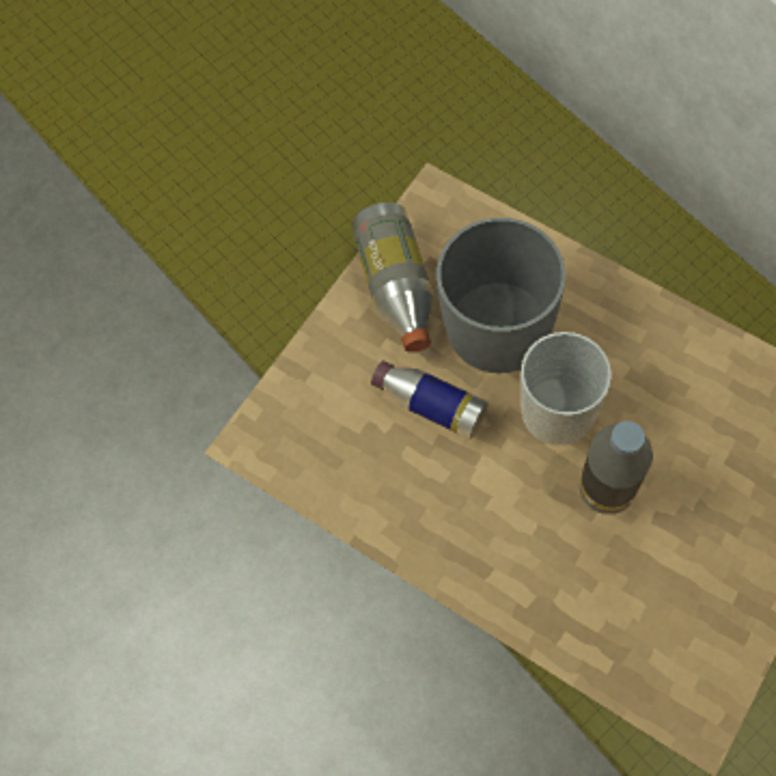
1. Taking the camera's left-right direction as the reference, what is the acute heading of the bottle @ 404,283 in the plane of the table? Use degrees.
75
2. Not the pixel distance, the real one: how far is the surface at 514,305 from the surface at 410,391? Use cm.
17.2
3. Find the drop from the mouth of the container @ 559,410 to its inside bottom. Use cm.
10.6
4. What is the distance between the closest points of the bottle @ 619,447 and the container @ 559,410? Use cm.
2.4
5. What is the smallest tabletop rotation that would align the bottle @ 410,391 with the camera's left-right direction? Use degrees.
29
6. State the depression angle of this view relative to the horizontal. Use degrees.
67
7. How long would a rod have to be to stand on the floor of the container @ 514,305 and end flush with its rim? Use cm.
12.3
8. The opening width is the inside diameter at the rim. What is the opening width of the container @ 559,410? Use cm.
8.5
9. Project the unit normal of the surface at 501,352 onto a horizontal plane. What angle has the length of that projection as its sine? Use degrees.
87
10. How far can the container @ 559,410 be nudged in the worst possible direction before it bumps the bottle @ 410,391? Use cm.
3.5
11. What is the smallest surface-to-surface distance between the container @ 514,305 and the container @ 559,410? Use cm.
1.2
